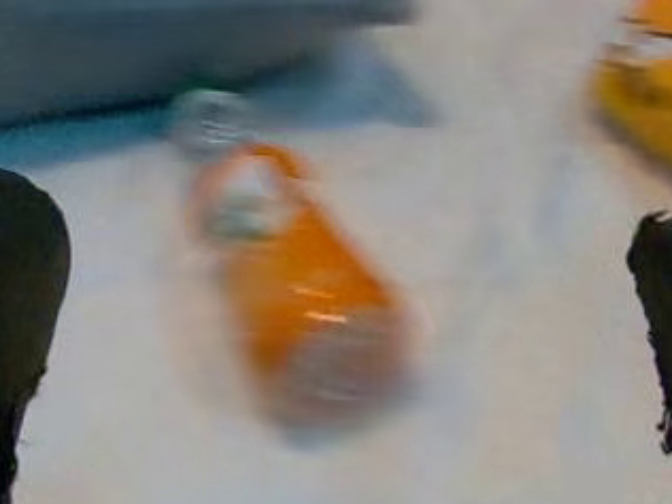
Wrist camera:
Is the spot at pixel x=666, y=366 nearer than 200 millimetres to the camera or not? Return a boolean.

True

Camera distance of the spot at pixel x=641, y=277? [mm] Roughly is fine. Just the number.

104

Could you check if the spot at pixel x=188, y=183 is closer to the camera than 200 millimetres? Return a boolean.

False

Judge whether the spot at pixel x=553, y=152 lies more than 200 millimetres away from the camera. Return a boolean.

True

